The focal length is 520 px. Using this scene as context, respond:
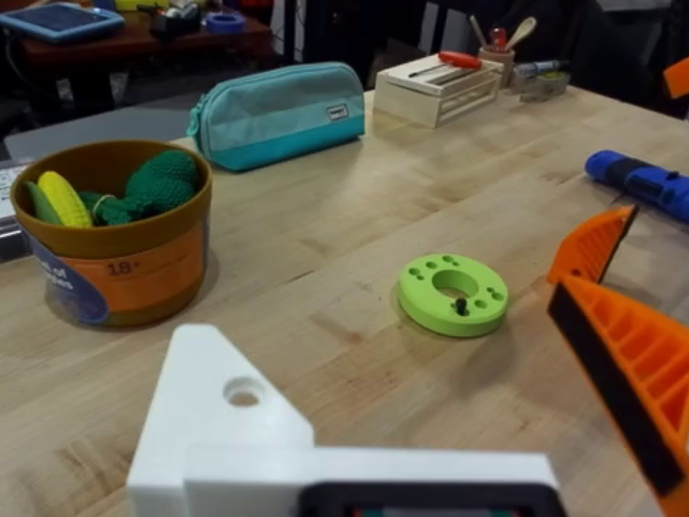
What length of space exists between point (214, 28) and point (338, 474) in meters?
1.49

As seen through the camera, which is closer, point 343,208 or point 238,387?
point 238,387

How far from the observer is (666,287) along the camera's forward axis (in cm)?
48.9

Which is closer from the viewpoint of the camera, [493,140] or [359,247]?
[359,247]

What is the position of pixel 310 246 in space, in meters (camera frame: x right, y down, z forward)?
(-0.032, -0.011, 0.490)

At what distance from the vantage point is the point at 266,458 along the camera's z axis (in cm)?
6.9

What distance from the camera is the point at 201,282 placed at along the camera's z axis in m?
0.43

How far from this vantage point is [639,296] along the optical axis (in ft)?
1.56

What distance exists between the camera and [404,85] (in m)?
0.73

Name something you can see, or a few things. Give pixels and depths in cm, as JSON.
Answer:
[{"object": "bucket", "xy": [114, 237], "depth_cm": 32.2}]

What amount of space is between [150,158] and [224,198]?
126 mm

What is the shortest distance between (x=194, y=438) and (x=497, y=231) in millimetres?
505

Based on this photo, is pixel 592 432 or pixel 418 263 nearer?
pixel 592 432

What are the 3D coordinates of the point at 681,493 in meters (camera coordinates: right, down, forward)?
(0.056, 0.039, 0.090)

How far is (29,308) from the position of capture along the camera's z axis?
392mm

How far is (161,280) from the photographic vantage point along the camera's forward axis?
36.6 centimetres

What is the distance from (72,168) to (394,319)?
11.20 inches

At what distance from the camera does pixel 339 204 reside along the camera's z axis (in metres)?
0.56
